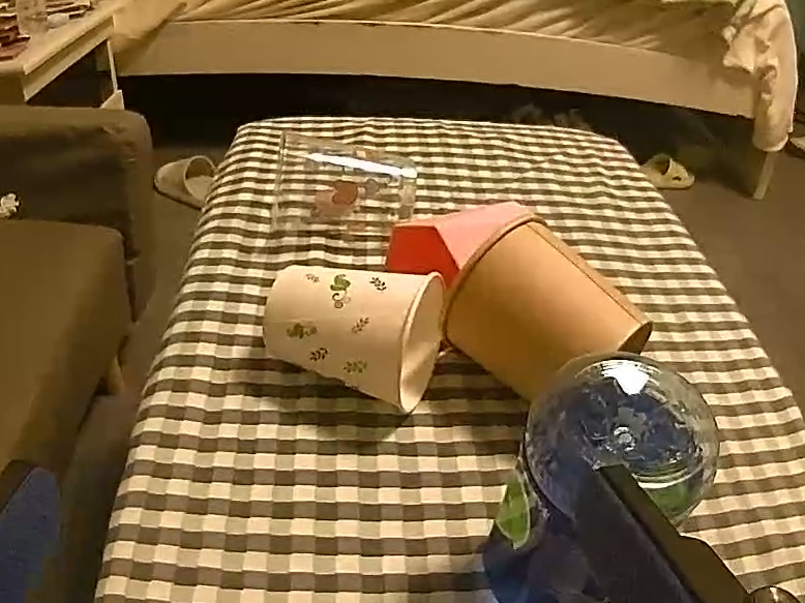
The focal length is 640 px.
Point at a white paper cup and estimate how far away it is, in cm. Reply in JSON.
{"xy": [365, 329], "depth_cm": 30.4}
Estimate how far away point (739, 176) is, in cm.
160.8
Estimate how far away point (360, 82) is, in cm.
173.0
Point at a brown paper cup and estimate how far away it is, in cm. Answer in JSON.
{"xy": [532, 305], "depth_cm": 30.1}
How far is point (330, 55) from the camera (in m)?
1.47
